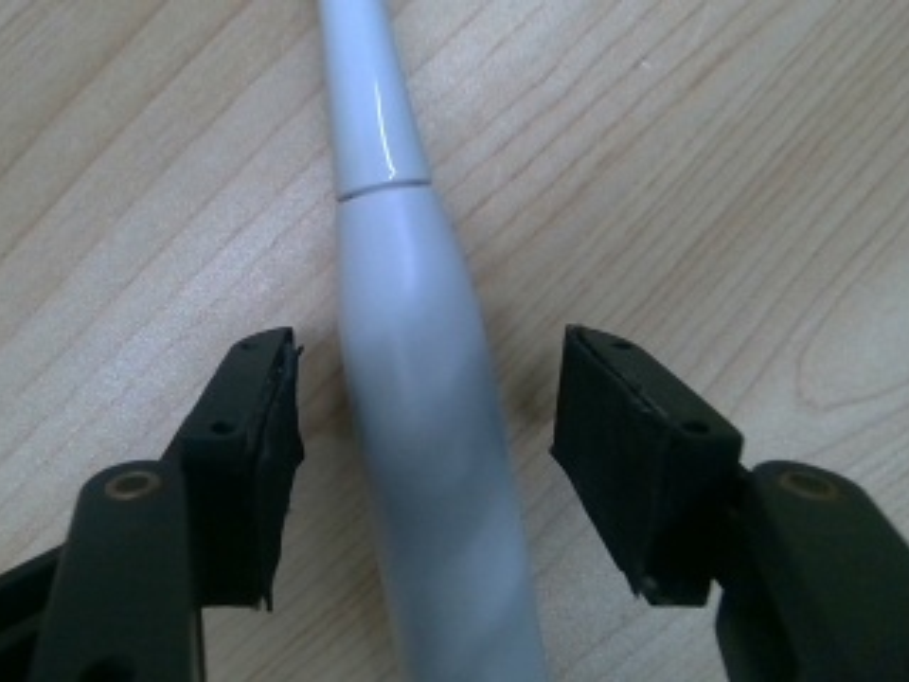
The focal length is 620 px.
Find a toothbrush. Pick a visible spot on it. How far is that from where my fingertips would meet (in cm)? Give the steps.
Where the fingertips would meet: pixel (416, 382), depth ≈ 11.4 cm
Toothbrush: pixel (416, 356), depth ≈ 8.5 cm
Forward = object depth - fingertip depth = 8.5 - 11.4 = -2.9 cm
Right of the fingertips ≈ -0.2 cm
Down from the fingertips ≈ -0.5 cm
Distance = sqrt(forward^2 + right^2 + down^2) = sqrt((-2.9)^2 + (-0.2)^2 + (-0.5)^2) = 2.9 cm
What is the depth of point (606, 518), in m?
0.08
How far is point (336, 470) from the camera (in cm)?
11.7
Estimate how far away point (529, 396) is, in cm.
11.5
